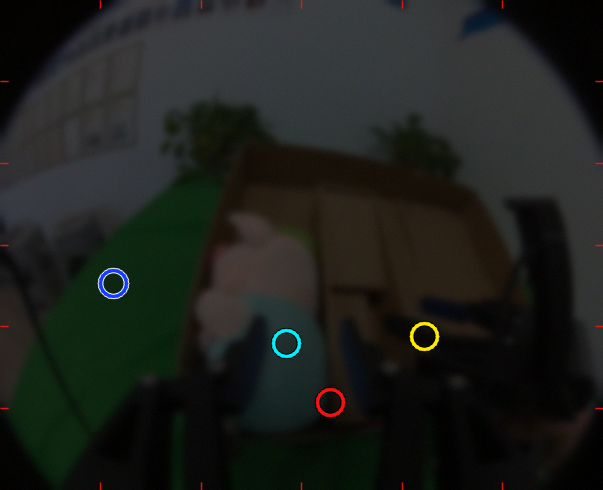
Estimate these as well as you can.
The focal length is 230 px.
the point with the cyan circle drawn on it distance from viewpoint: 0.139 metres
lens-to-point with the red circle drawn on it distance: 0.143 metres
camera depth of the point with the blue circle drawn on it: 0.287 metres
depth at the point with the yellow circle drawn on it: 0.145 metres
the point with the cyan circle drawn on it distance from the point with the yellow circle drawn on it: 0.097 metres
